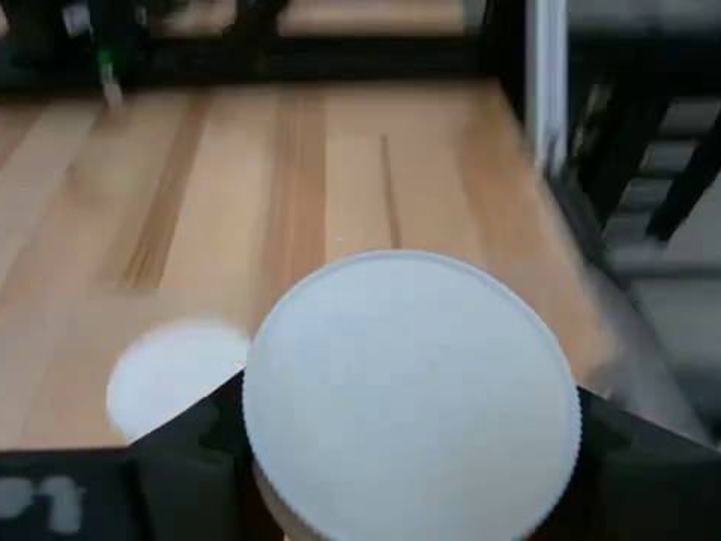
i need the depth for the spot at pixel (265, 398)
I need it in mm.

65 millimeters

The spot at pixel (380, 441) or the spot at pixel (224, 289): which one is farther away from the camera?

the spot at pixel (224, 289)

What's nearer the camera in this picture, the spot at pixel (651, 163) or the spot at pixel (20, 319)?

the spot at pixel (20, 319)

